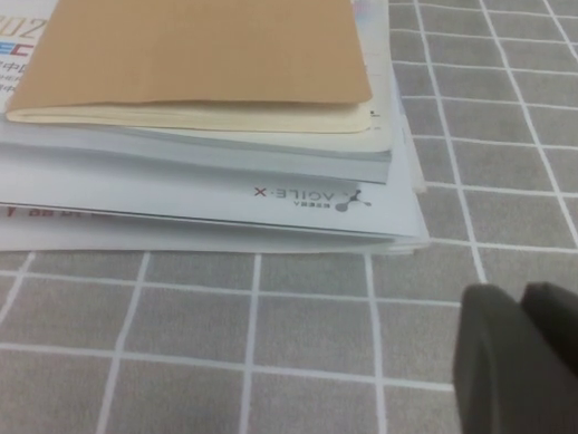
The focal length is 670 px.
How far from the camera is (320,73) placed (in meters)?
0.265

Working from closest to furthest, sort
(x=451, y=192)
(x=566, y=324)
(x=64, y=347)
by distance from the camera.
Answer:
(x=566, y=324) < (x=64, y=347) < (x=451, y=192)

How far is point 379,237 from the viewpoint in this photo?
26.8cm

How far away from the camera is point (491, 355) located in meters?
0.089

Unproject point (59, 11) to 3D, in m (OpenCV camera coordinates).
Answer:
(-0.103, -0.092, 0.299)

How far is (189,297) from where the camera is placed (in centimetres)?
26.8

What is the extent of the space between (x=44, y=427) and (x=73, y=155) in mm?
108

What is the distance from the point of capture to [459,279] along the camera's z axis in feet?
0.934

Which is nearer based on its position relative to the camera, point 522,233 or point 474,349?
point 474,349

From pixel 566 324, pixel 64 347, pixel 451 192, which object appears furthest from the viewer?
pixel 451 192

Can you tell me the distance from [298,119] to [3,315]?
13.5 centimetres

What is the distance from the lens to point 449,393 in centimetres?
24.5

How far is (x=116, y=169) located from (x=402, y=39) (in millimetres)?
229

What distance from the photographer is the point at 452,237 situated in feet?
0.991

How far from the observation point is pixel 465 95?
1.268 feet

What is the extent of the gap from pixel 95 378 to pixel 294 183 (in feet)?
0.354

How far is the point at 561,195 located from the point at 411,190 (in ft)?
0.289

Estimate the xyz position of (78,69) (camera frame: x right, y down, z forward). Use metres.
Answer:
(-0.083, -0.059, 0.264)

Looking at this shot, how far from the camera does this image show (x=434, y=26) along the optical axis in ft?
1.456

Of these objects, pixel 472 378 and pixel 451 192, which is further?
pixel 451 192

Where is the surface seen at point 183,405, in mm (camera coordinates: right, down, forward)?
(-36, 65, 233)

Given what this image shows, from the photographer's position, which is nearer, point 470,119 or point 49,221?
point 49,221

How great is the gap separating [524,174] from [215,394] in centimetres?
19.2
